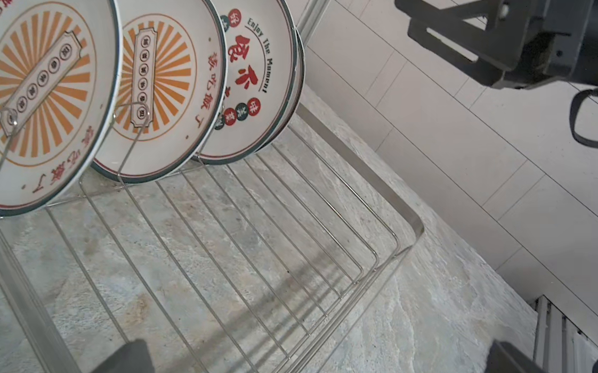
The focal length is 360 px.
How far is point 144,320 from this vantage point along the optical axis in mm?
286

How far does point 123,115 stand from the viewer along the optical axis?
34.4 centimetres

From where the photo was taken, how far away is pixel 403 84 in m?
0.752

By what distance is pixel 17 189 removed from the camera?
255 millimetres

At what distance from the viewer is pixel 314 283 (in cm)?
39.7

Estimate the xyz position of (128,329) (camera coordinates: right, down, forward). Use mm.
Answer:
(-123, 96, 276)

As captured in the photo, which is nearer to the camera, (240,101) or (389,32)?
(240,101)

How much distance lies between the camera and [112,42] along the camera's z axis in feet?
0.738

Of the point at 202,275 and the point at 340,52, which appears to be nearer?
the point at 202,275

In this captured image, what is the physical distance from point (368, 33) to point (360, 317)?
1.974ft

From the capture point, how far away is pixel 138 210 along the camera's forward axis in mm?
349

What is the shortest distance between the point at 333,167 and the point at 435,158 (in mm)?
274

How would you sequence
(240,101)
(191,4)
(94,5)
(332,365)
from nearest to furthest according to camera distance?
1. (94,5)
2. (191,4)
3. (332,365)
4. (240,101)

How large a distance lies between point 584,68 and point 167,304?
0.331 metres

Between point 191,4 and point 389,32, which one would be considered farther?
point 389,32

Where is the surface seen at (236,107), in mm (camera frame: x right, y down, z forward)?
(-69, -83, 397)

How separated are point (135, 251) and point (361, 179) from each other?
1.279 ft

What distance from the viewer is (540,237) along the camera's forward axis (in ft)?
2.152

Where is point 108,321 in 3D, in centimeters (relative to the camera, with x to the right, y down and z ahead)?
(-13.6, 8.9, 27.3)

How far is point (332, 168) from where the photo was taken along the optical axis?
22.50 inches

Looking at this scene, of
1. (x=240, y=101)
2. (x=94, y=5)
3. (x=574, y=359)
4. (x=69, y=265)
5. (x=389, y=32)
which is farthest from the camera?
(x=389, y=32)

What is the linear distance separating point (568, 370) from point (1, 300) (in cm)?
69.2

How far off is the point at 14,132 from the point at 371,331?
35.9cm
